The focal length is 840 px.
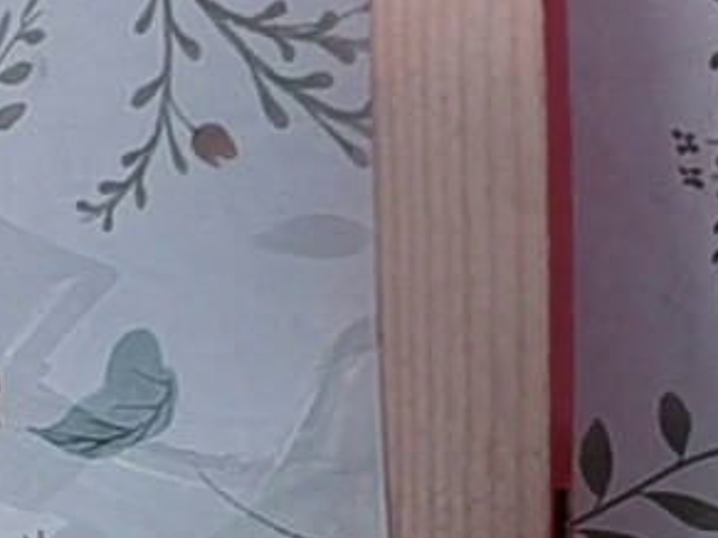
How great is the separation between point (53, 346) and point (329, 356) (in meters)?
0.043

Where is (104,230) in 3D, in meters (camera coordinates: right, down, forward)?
(-0.034, -0.005, 0.110)

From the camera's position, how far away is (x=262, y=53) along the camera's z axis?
100 millimetres

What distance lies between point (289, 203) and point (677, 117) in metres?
0.046

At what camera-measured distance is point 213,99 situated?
10.3cm

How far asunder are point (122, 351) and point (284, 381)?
25 millimetres

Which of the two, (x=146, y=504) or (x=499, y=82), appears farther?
(x=146, y=504)

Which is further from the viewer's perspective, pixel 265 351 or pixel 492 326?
pixel 265 351

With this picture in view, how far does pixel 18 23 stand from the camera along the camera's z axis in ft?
0.373

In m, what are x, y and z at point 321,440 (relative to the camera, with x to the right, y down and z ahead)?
(-0.005, 0.021, 0.101)

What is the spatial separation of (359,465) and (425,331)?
1.24 inches

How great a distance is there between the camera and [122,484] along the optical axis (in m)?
0.113

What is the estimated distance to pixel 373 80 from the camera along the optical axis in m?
0.076

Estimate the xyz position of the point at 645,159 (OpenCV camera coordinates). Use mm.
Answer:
(30, -12, 86)

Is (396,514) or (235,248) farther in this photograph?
(235,248)

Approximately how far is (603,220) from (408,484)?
0.035m

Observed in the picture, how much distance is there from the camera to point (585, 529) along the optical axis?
9.1 centimetres

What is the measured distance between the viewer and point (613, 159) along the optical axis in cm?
8.7

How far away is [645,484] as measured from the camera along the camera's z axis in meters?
0.088

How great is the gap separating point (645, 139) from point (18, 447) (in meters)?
0.098

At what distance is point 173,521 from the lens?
111 mm
